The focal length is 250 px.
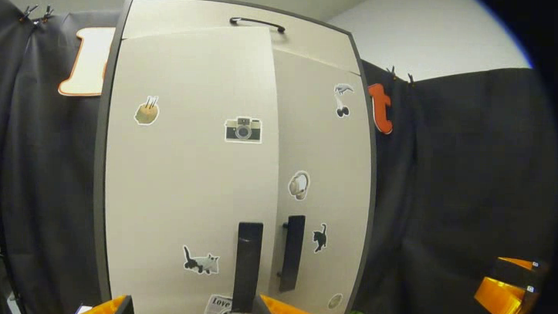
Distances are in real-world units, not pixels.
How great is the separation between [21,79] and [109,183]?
0.649 metres

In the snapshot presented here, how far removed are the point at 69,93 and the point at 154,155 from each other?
52.4 centimetres

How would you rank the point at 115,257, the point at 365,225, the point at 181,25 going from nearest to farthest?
the point at 115,257, the point at 181,25, the point at 365,225

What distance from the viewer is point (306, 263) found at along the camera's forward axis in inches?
15.21

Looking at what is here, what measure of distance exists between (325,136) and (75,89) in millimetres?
689

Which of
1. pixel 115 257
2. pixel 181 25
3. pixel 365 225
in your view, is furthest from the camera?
pixel 365 225

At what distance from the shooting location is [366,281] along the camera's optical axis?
0.978 meters

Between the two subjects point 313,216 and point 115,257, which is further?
point 313,216

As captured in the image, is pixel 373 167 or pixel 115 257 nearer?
pixel 115 257

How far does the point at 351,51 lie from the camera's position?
20.77 inches

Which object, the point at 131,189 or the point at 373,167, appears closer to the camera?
the point at 131,189

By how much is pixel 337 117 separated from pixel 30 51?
0.963m

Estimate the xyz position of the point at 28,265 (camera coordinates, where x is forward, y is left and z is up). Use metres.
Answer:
(0.373, 0.723, -0.358)

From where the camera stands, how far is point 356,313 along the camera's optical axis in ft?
2.252

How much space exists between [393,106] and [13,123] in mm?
1502

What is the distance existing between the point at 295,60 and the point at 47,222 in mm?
823

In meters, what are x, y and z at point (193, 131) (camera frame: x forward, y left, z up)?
(0.309, 0.110, 0.040)

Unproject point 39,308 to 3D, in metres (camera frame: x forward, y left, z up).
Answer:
(0.353, 0.727, -0.556)

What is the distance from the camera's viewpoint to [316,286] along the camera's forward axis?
0.395 meters

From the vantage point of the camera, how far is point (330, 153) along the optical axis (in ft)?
1.432

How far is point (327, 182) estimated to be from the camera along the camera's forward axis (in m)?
0.425

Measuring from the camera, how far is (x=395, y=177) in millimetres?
1066

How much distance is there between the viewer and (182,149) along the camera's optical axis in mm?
305
